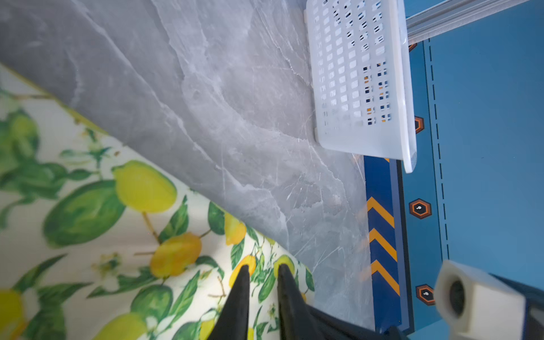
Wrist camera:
**Question:** Where along the depth axis is the spot at x=463, y=106, counting from the camera?
**Answer:** 42.4 cm

**Question:** Where along the depth axis is the spot at x=209, y=100, counting from the camera?
**Answer:** 13.8 cm

**Question:** Where along the depth axis is the spot at x=461, y=182, counting from the camera?
**Answer:** 42.7 cm

**Question:** Where along the depth axis is the spot at x=488, y=118, counting from the camera?
**Answer:** 40.0 cm

**Question:** Where along the depth axis is the spot at x=245, y=226, counting from the camera?
**Answer:** 13.0 cm

**Question:** Where along the depth axis is the spot at x=101, y=200, counting from the camera?
**Answer:** 6.6 cm

**Question:** What's the depth to the spot at x=133, y=140?
**Answer:** 10.0 cm

**Question:** Between the spot at x=463, y=106 and the spot at x=101, y=200, how far is it?
**Answer:** 63.0 cm

